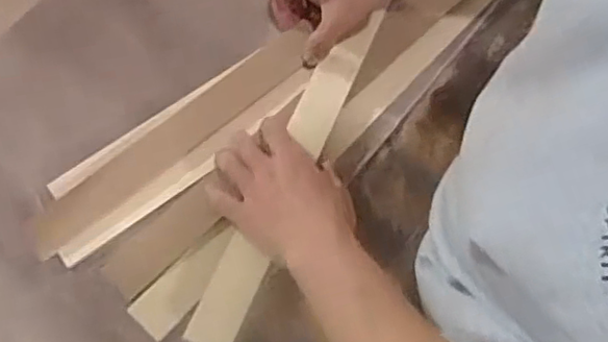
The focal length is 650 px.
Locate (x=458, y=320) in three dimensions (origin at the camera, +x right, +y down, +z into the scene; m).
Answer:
(0.116, 0.112, 0.486)

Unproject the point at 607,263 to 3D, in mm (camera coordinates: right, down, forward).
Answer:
(119, 36, 254)

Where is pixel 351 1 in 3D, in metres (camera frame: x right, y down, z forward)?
(0.043, -0.152, 0.582)

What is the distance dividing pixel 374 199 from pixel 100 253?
0.816ft

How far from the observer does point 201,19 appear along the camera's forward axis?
66.0 cm

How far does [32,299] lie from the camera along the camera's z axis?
0.553 metres

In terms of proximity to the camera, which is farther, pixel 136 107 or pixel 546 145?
pixel 136 107

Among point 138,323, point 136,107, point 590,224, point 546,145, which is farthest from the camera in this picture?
point 136,107

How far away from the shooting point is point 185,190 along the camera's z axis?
0.605m

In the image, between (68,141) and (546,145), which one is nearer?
(546,145)

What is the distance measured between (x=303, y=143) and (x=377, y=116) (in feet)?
0.265

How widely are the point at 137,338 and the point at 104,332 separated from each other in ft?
0.093

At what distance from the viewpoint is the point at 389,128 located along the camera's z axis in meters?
0.627

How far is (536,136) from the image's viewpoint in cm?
33.5

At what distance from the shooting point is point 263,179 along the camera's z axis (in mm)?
569

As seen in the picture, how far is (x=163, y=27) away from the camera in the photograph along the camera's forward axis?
25.66 inches

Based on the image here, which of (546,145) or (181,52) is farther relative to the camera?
(181,52)

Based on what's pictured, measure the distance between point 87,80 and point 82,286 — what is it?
19.5cm

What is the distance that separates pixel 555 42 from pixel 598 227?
13.6 cm

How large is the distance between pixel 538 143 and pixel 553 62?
0.055 metres

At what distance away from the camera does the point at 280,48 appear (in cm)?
65.3

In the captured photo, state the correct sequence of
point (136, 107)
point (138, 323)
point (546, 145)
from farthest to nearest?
point (136, 107) → point (138, 323) → point (546, 145)

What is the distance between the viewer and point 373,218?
22.73 inches
